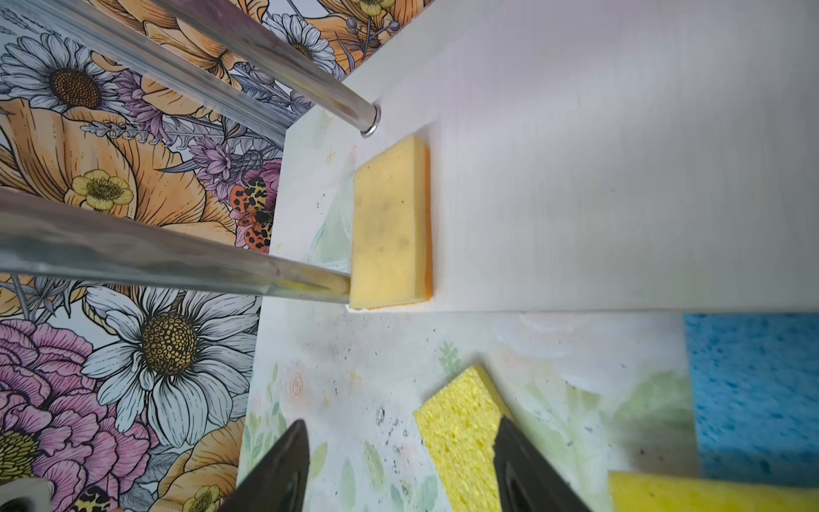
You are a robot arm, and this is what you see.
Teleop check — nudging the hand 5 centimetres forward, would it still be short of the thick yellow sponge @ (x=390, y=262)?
Yes.
